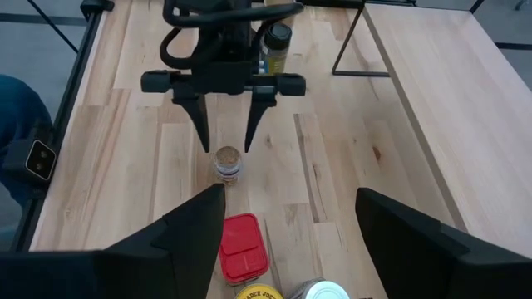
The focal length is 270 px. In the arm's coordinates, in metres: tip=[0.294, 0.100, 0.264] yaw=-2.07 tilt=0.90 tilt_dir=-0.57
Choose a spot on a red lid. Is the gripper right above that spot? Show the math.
Red lid: pixel (243, 249)
Spot straight below the gripper: (260, 266)
Gap right in the image ≈ -0.019 m
Gap up in the image ≈ 0.015 m
Image right, in the arm's axes = (cos(yaw), sin(yaw)) = (cos(-2.07), sin(-2.07)) = (-0.479, -0.878)
Image up, in the arm's axes = (-sin(yaw), cos(yaw)) = (0.878, -0.479)
Move = gap right × image right + gap up × image up = -0.019 × (-0.479, -0.878) + 0.015 × (0.878, -0.479) = (0.022, 0.009) m
Goal = tip + move = (0.294, 0.100) + (0.022, 0.009) = (0.316, 0.109) m
Length of the move = √(0.022² + 0.009²) = 0.024 m
Lined up (within 0.02 m)? 0.024 ≥ 0.02, so no
